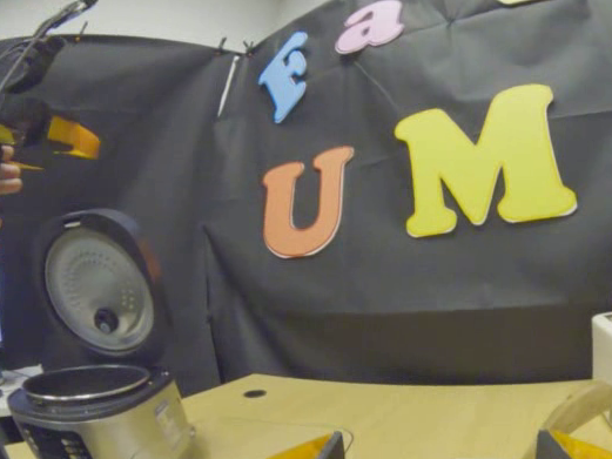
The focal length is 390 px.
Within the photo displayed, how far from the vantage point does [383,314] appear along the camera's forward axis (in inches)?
32.00

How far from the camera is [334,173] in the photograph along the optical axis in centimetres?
100.5

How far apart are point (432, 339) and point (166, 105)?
1.305 metres

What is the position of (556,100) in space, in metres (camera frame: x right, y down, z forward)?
(0.439, -0.307, 0.590)

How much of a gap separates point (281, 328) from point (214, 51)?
4.335 ft

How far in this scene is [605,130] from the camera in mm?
513

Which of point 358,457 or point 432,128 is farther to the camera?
point 432,128

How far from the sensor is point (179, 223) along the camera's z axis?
1321mm

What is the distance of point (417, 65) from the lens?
2.816 feet

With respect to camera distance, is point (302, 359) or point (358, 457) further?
point (302, 359)

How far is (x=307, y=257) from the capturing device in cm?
101.5

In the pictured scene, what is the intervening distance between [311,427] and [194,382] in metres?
0.760

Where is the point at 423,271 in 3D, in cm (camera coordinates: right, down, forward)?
(23.9, 9.5, 75.7)

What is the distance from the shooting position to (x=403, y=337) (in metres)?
0.777

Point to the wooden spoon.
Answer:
[560,419]

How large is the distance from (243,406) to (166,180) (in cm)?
90.7

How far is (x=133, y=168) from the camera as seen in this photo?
1256 millimetres

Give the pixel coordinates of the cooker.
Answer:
[96, 422]
